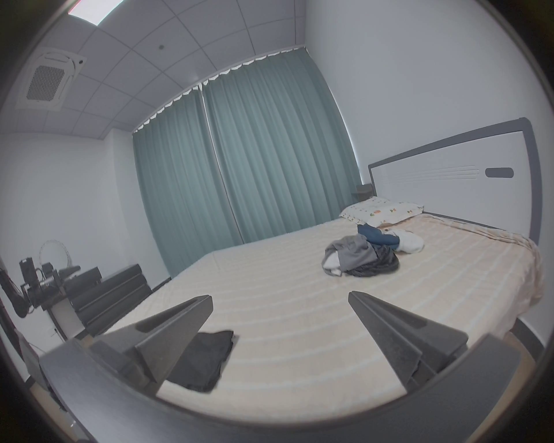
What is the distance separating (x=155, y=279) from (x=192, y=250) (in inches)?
34.34

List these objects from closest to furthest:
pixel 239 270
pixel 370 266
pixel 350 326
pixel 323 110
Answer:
pixel 350 326 < pixel 370 266 < pixel 239 270 < pixel 323 110

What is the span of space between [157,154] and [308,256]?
270.9 centimetres

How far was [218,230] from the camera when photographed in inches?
79.61

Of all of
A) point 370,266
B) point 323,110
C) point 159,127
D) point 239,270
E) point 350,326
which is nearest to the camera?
point 350,326

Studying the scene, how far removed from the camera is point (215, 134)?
1773 mm

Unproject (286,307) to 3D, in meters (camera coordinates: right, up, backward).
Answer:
(0.037, -0.304, -0.488)

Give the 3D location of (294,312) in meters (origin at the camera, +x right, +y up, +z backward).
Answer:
(0.061, -0.303, -0.452)

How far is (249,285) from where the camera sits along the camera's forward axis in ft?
2.375

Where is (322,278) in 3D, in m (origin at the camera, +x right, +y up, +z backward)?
(0.193, -0.241, -0.597)

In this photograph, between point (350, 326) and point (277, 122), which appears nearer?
point (350, 326)

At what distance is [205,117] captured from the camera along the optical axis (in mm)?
1728

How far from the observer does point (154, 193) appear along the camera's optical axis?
79.88 inches

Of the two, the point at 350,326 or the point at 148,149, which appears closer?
the point at 350,326

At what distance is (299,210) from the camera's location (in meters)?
1.852

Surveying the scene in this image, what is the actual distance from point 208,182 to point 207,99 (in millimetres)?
1262

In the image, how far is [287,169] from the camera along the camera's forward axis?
1.777 m

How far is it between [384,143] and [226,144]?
1793 mm

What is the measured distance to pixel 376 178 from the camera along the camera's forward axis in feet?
4.231

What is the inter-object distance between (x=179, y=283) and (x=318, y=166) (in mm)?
1864

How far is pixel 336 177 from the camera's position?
1742 mm

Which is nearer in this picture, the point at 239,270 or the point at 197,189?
the point at 239,270

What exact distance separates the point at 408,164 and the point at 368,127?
59.5 cm
